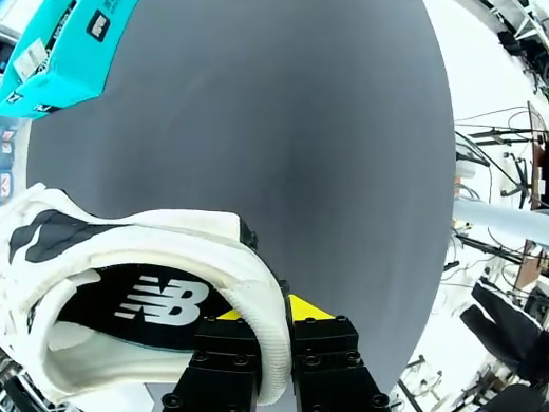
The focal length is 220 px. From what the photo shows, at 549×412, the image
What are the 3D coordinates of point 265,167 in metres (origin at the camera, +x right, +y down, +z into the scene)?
(-0.013, -0.055, 0.315)

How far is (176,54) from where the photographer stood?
0.28 meters

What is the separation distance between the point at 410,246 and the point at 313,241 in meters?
0.19

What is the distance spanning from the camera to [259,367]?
6.8cm

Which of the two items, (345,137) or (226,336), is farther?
(345,137)

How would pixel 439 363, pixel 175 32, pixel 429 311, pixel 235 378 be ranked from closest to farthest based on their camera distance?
1. pixel 235 378
2. pixel 175 32
3. pixel 429 311
4. pixel 439 363

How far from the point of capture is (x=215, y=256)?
87 mm

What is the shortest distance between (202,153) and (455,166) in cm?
46.7

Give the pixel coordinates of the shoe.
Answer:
[37,259]

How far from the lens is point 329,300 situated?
13.56 inches

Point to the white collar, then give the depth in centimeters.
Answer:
(259,281), 8.7 centimeters

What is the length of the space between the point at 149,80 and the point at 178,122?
0.347 ft

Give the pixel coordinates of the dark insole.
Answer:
(157, 302)

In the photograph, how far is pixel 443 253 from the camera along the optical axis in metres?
0.35

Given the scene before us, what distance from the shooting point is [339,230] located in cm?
33.1

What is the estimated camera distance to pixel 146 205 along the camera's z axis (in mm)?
311

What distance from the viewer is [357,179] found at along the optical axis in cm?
32.3

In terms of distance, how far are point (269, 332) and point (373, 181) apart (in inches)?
12.15

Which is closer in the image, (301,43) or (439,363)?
(301,43)

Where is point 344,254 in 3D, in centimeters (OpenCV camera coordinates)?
(11.1, 7.6, 33.6)
